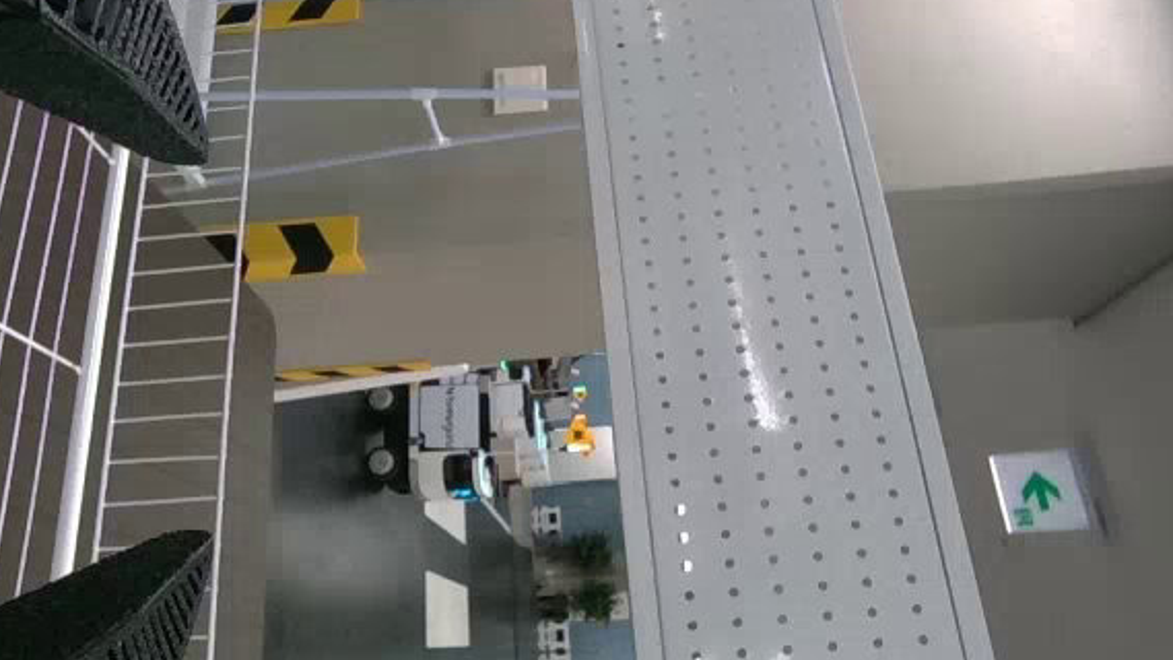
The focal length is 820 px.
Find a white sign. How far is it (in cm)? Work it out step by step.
Pixel: (1042, 491)
Edges: (998, 497), (1084, 488)
Span in the image = √((1084 − 998)² + (497 − 488)²) = 86 px
True span ≈ 23.4 cm
Depth = focal length × true span ÷ span in the image = 820 × 23.4 ÷ 86 = 223.1 cm
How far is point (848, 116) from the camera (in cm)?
56.6
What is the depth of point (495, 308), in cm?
205.1
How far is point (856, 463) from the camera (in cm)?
48.0
